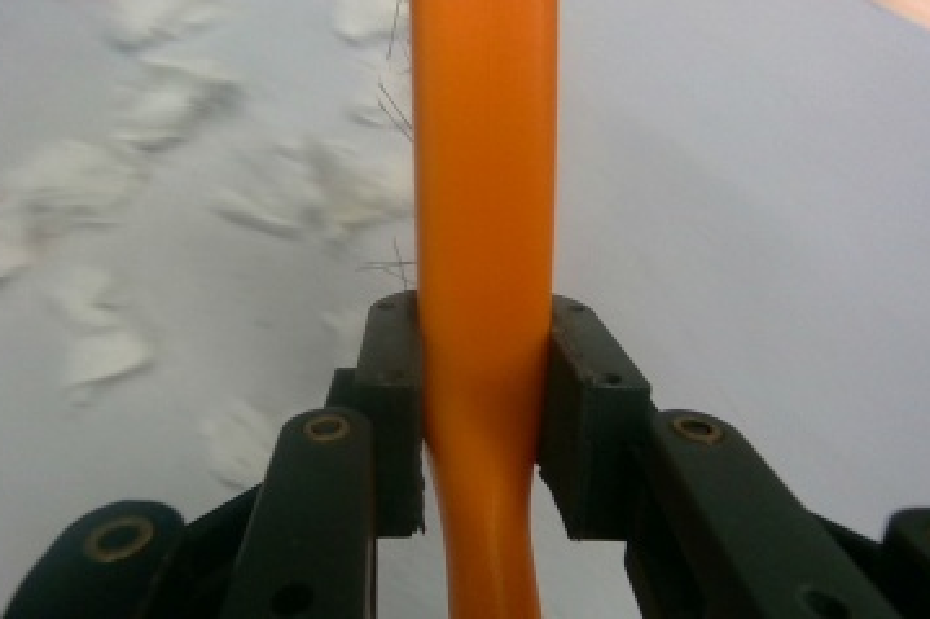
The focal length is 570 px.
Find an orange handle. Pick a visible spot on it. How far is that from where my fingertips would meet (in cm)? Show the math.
Where the fingertips would meet: pixel (471, 340), depth ≈ 11.2 cm
Orange handle: pixel (483, 40), depth ≈ 7.8 cm
Forward = object depth − fingertip depth = 7.8 − 11.2 = -3.4 cm
Right of the fingertips ≈ -0.1 cm
Down from the fingertips ≈ -4.4 cm
Distance = √(forward² + right² + down²) = √((-3.4)² + (-0.1)² + (-4.4)²) = 5.6 cm
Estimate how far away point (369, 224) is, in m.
0.248
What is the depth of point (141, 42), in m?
0.287
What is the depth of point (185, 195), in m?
0.253
